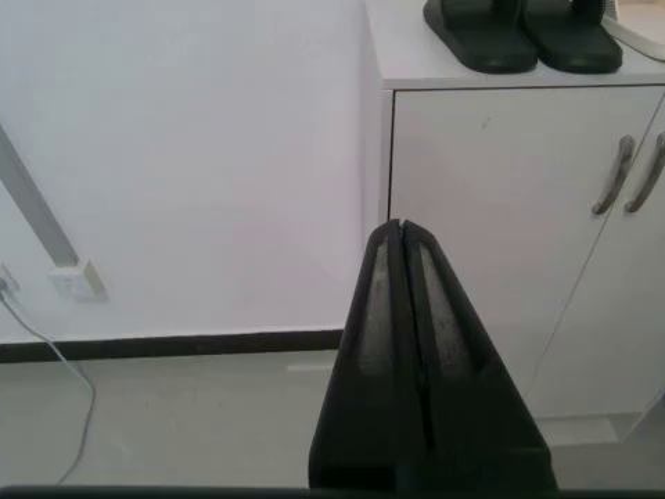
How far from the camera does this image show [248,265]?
96.0 centimetres

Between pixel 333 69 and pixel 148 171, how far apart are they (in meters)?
0.366

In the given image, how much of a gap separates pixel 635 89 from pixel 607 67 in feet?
0.133

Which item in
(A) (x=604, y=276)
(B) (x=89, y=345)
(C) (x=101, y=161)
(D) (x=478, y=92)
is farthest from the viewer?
(B) (x=89, y=345)

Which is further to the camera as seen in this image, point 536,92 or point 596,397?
point 596,397

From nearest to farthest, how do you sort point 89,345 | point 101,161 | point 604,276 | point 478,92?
point 478,92 → point 604,276 → point 101,161 → point 89,345

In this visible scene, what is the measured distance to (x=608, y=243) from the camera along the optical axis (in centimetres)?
54.0

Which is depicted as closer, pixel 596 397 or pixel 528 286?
pixel 528 286

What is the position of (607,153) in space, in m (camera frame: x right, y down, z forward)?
(0.286, -0.101, 0.454)

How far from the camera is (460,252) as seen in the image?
1.764 feet

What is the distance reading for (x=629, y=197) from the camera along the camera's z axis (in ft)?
1.620

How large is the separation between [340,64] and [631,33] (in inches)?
15.30

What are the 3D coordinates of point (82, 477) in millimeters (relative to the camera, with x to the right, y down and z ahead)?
(-486, 444, 900)

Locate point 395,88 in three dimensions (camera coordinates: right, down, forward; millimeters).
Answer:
(55, -142, 399)

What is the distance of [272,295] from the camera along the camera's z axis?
1.022 m

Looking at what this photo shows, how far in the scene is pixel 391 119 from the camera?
1.386 feet

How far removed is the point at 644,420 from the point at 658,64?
896mm

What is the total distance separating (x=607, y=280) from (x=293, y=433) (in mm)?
712

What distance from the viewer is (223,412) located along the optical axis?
1034 millimetres

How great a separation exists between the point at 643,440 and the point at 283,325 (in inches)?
33.89

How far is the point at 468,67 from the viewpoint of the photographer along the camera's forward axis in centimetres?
40.4

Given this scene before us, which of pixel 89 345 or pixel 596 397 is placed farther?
pixel 89 345

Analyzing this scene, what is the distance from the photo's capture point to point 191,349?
1.127m
